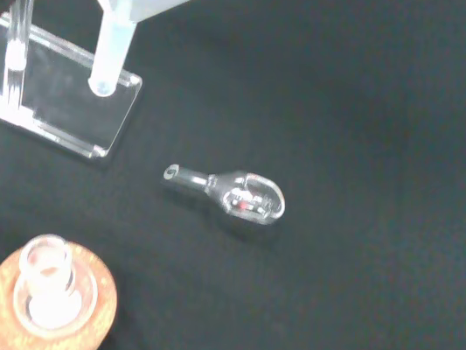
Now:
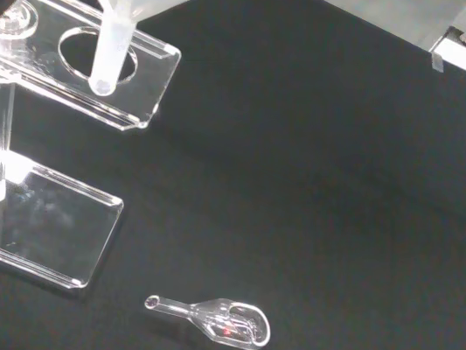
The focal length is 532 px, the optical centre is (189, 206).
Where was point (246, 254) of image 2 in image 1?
[262, 138]
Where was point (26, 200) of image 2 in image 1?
[47, 71]
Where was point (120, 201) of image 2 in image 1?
[138, 81]
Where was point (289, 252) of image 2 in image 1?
[304, 140]
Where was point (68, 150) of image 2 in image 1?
[86, 28]
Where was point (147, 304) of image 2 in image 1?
[166, 173]
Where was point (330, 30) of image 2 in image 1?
out of view
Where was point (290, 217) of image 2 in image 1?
[306, 108]
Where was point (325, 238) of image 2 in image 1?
[339, 129]
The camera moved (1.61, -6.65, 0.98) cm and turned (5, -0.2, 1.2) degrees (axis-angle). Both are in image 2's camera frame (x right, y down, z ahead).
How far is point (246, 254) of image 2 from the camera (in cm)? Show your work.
Same point in image 1: (262, 138)
Lens distortion: small
With the camera's turn undone = (262, 138) rotated by (-5, 0.2, -1.2) degrees = (262, 183)
Shift in y = 183 - 254 = -71 px
Pixels from centre = 183 - 206 = -23 px
Depth = (focal length * move down - pixels from centre * move ahead) / shift = (532 * (-6.65) - (-23) * 0.98) / (-71) = (-3537.8 - (-22.54)) / (-71) = -3515.26 / (-71) = 49.5 cm
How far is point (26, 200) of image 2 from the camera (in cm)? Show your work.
Same point in image 1: (47, 71)
Lens distortion: small
With the camera's turn undone = (47, 71) rotated by (-5, 0.2, -1.2) degrees = (49, 122)
Shift in y = 122 - 200 = -78 px
Pixels from centre = 122 - 206 = -84 px
Depth = (focal length * move down - pixels from centre * move ahead) / shift = (532 * (-6.65) - (-84) * 0.98) / (-78) = (-3537.8 - (-82.32)) / (-78) = -3455.48 / (-78) = 44.3 cm
